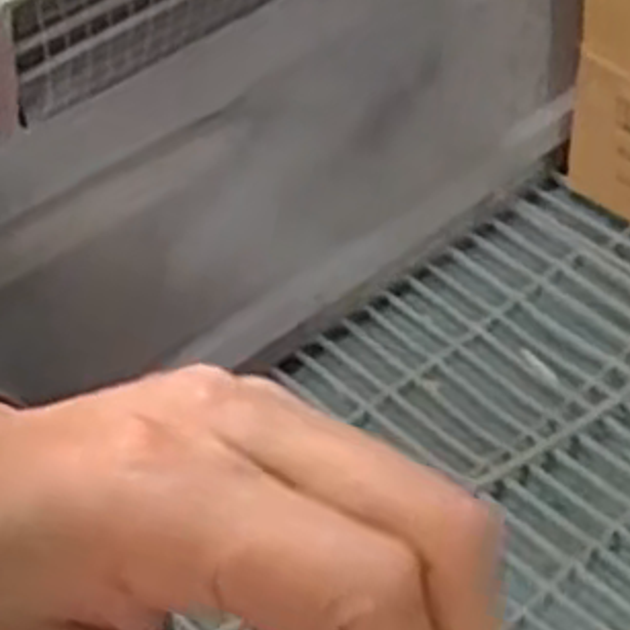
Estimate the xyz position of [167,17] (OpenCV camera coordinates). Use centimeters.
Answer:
(-14.9, -30.0, 137.6)

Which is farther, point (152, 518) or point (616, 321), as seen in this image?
point (616, 321)

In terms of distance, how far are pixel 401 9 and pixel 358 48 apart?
73mm

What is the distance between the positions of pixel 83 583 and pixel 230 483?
2.7 centimetres

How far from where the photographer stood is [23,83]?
1299 millimetres

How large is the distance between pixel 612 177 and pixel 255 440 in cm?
181.9

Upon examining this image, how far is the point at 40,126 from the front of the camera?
1.357 meters

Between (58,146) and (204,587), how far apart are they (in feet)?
4.054

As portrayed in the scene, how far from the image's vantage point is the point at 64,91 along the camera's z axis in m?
1.345

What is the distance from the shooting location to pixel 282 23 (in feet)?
5.047

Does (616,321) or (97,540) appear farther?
(616,321)

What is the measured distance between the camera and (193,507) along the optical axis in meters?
0.208

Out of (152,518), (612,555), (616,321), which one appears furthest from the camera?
(616,321)

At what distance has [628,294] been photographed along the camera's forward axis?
191.8cm

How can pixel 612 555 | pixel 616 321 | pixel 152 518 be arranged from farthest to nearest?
pixel 616 321, pixel 612 555, pixel 152 518

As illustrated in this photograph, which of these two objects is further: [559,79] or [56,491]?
[559,79]

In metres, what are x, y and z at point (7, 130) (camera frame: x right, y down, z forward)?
(-0.299, -0.180, 1.332)

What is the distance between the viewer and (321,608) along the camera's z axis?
0.663 feet

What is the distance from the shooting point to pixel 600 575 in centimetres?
161.6

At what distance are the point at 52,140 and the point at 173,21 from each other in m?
0.172

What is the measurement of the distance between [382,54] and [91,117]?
1.443 feet

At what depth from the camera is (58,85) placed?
1331 millimetres

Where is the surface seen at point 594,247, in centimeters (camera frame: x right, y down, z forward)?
(40.6, -9.9, 197.4)
